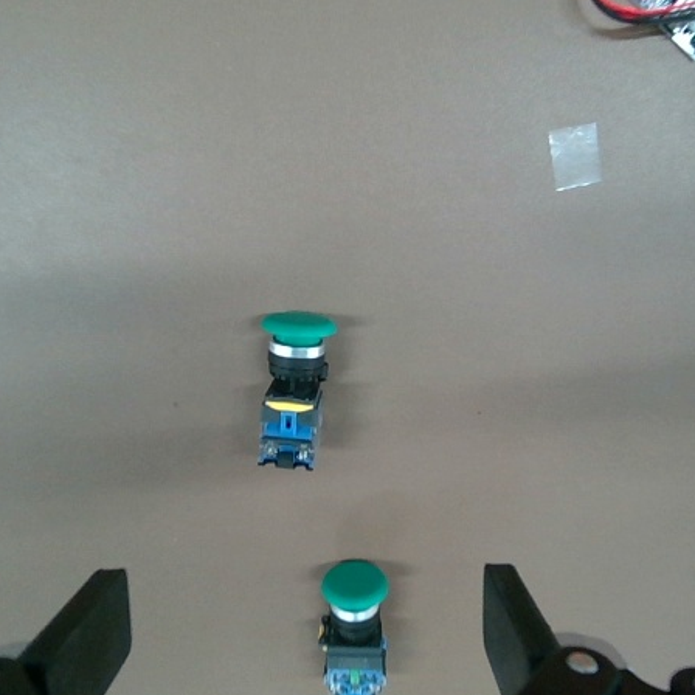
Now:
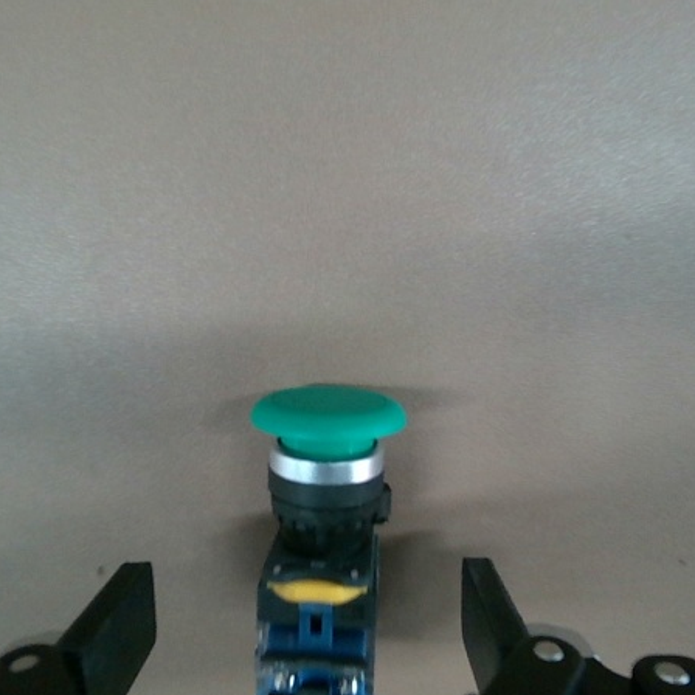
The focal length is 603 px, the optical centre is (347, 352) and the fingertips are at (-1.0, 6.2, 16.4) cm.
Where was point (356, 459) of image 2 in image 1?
[311, 347]
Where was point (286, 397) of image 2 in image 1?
[278, 316]
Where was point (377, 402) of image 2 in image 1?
[323, 320]
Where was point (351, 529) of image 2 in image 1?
[307, 380]
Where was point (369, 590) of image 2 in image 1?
[314, 408]
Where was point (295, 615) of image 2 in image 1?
[279, 417]
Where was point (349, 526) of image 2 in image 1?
[306, 379]
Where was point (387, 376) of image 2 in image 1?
[329, 308]
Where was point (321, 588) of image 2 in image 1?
[291, 404]
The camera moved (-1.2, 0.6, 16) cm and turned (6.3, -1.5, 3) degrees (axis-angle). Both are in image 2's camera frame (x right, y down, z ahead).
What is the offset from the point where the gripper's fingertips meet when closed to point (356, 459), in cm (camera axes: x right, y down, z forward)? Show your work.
In image 1: (311, 347)
Lens distortion: small
With the camera's turn undone = (311, 347) rotated by (-6.3, 1.5, -3) degrees = (328, 415)
Parallax in y = 415 − 459 = -44 px
Pixels from centre = 415 − 352 = 63 px
Depth = (focal length × move down − pixels from centre × move ahead) ÷ parallax = (603 × 0.6 − 63 × 16) ÷ (-44) = (361.8 − 1008) ÷ (-44) = -646.2 ÷ (-44) = 14.7 cm
Right of the camera = (x − centre x) × depth ÷ focal length = (356 − 347) × 14.7 ÷ 603 = 0.2 cm
Down from the camera = (y − centre y) × depth ÷ focal length = (459 − 352) × 14.7 ÷ 603 = 2.6 cm
Offset = (right, down, depth) − fingertips = (0.2, 2.6, 14.7) − (-1.0, 6.2, 16.4) = (1.2, -3.6, -1.7) cm
Is that point where the fingertips would close? no
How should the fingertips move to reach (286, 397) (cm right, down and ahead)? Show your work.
In image 1: (278, 316)
Lens distortion: small
With the camera's turn undone = (278, 316) rotated by (-6.3, 1.5, -3) degrees = (294, 386)
Parallax in y = 386 − 397 = -11 px
Pixels from centre = 386 − 352 = 34 px
Depth = (focal length × move down − pixels from centre × move ahead) ÷ parallax = (603 × 0.6 − 34 × 16) ÷ (-11) = (361.8 − 544) ÷ (-11) = -182.2 ÷ (-11) = 16.6 cm
Right of the camera = (x − centre x) × depth ÷ focal length = (286 − 347) × 16.6 ÷ 603 = -1.7 cm
Down from the camera = (y − centre y) × depth ÷ focal length = (397 − 352) × 16.6 ÷ 603 = 1.2 cm
Offset = (right, down, depth) − fingertips = (-1.7, 1.2, 16.6) − (-1.0, 6.2, 16.4) = (-0.7, -5.0, 0.2) cm
Is that point where the fingertips would close? no
